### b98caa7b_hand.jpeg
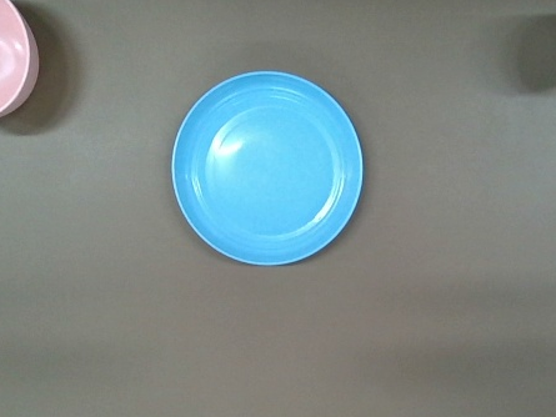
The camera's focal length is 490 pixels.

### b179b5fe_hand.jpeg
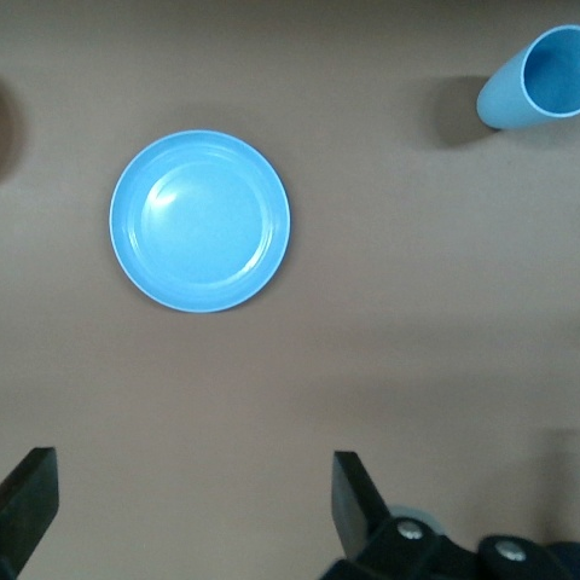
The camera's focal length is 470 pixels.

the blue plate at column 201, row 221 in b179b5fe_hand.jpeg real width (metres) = 0.202
